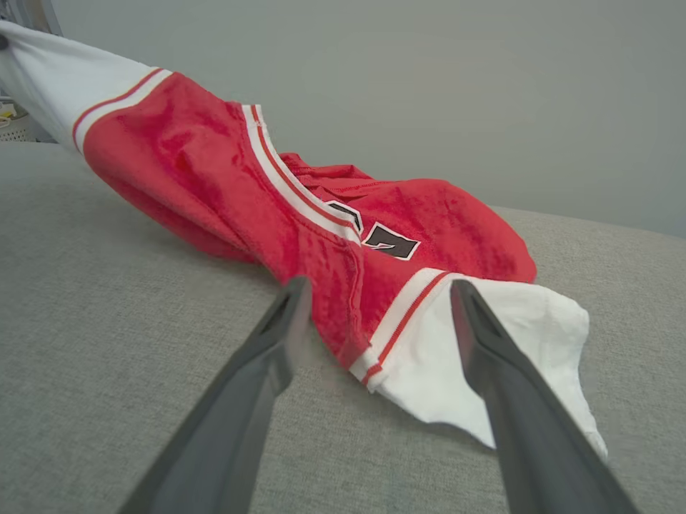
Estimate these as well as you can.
Input: Estimate the distance between the camera and the spot at (252, 22). A rough figure will do.
Output: That's 53 centimetres.
Input: does the camera sit more than 44 centimetres from the spot at (36, 101)
Output: no
Input: The spot at (252, 22) from the spot at (261, 187), distance? A rough figure will do.
Output: Straight line: 42 centimetres.
Input: How far from the camera would you say the spot at (658, 254) is? A rough figure will do.
Output: Roughly 31 centimetres.
Input: Which object lies further away from the lens, the spot at (109, 358) or the spot at (261, 187)?
Output: Looks like the spot at (261, 187).
Input: Give me the depth of the spot at (181, 277). A rough figure will do.
Output: I'd estimate 25 centimetres.
Input: Compute the depth of the spot at (669, 232) in camera coordinates. A rough figure will do.
Output: 52 centimetres, roughly.
